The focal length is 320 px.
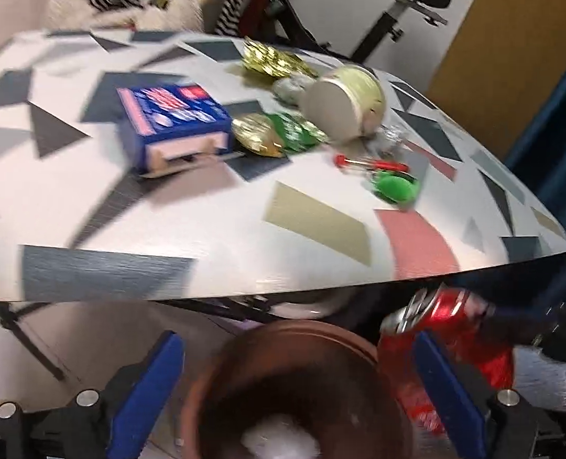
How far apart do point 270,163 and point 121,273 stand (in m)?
0.163

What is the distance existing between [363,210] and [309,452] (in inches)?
15.26

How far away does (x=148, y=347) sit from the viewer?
0.606m

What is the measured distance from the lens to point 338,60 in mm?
668

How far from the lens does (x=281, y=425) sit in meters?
0.432

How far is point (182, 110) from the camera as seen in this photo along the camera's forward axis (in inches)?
9.35

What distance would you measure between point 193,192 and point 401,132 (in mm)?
255

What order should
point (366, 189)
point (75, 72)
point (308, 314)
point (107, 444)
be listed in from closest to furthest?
point (107, 444), point (366, 189), point (75, 72), point (308, 314)

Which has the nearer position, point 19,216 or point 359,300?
point 19,216

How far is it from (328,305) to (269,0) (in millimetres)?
1159

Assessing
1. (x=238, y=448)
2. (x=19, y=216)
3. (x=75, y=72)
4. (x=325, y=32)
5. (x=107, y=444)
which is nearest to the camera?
(x=107, y=444)

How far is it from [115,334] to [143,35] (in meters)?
0.609

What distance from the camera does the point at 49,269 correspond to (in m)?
0.157

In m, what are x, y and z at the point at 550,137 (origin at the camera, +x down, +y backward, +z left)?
(-0.245, -0.583, -0.673)

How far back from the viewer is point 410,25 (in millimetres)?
1093

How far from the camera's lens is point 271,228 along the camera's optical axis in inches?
9.03

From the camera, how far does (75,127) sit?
25.1cm

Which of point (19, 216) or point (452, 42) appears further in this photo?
point (452, 42)

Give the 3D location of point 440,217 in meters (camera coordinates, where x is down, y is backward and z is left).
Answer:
(-0.013, -0.305, -0.162)

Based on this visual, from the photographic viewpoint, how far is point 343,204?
27.2 centimetres

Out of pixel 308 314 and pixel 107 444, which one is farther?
pixel 308 314

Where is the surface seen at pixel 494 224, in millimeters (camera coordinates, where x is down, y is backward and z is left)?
(-8, -338, -262)

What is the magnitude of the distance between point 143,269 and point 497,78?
0.865 m
